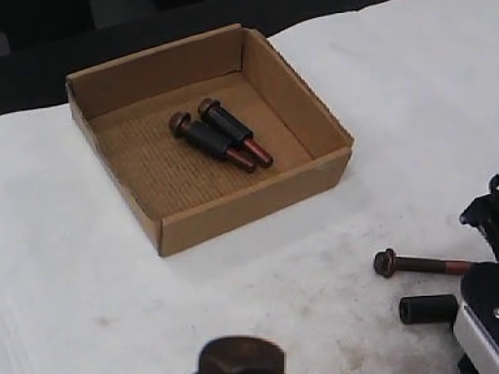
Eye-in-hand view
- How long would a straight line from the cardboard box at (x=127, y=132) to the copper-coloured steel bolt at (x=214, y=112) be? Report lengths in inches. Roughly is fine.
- approx. 3in
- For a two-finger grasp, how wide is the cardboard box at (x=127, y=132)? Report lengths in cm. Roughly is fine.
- approx. 16cm
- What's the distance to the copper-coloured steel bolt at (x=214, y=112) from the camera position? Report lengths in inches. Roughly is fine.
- approx. 19in
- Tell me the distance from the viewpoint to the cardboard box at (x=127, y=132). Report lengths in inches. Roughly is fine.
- approx. 20in
